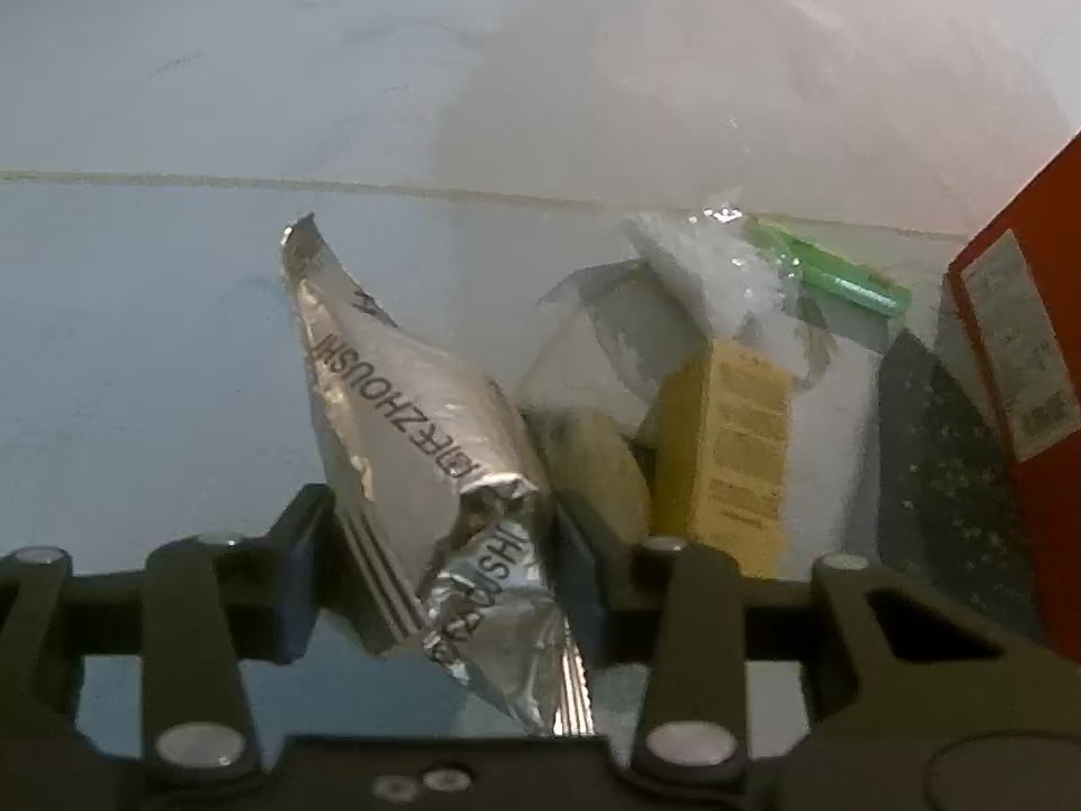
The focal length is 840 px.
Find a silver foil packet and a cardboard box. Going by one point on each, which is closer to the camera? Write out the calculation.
Silver foil packet: at (433, 469), depth ≈ 12.6 cm
Cardboard box: at (724, 408), depth ≈ 22.5 cm
Compare the depths: 12.6 < 22.5
Closer to the camera: silver foil packet
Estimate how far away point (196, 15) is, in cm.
29.9
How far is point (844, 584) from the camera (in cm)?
8.8
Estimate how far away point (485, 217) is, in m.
0.28
